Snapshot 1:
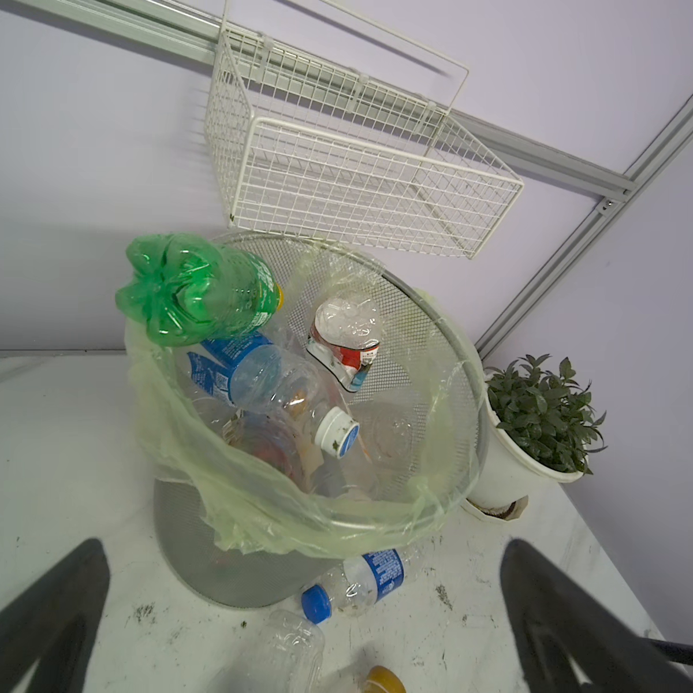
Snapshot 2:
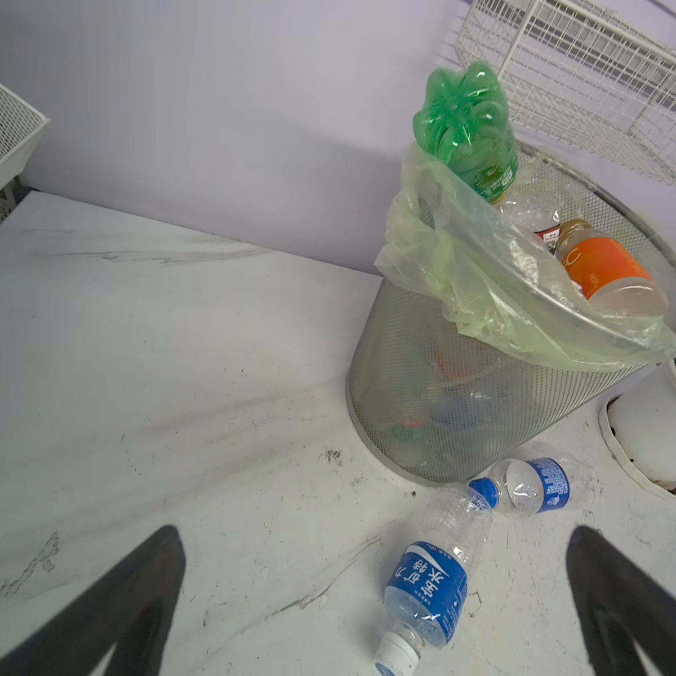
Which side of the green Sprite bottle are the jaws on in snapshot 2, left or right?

left

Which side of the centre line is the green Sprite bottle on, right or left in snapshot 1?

left

